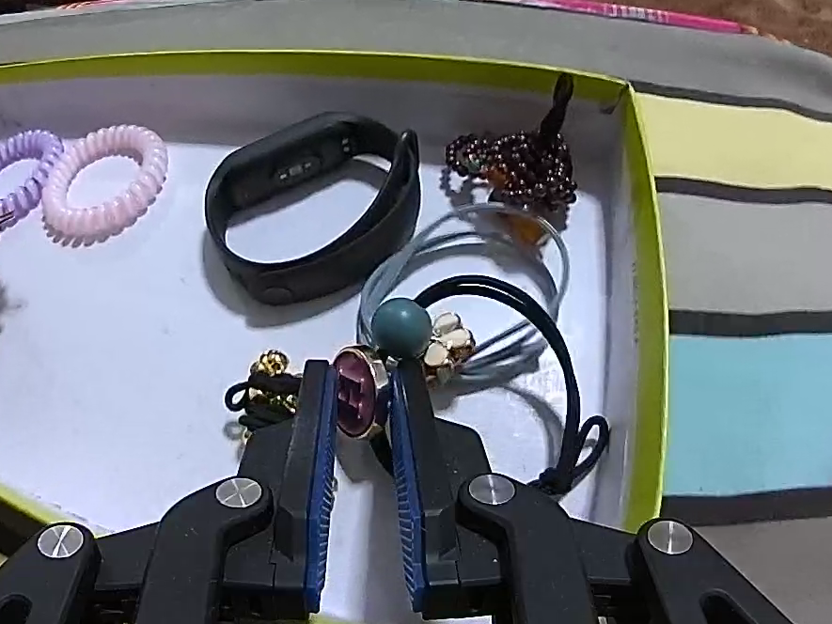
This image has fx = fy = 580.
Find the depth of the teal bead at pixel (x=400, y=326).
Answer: 121 mm.
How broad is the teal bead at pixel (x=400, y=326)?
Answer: 13 mm.
